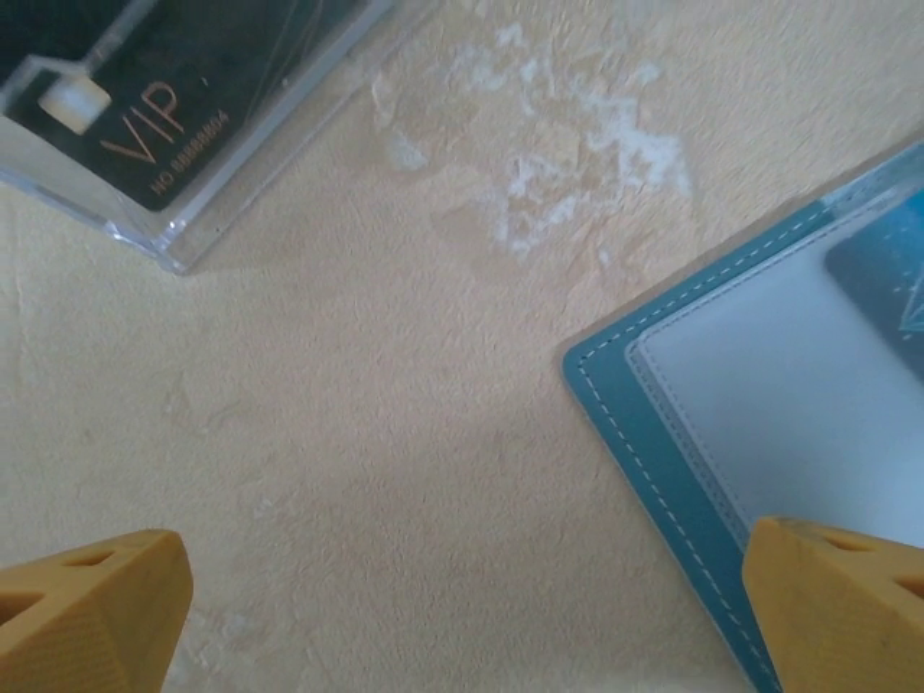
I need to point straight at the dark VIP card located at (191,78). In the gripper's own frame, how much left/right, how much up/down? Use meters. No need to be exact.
left 0.06, then up 0.07

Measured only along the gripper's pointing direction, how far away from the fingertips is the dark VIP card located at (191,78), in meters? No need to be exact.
0.06

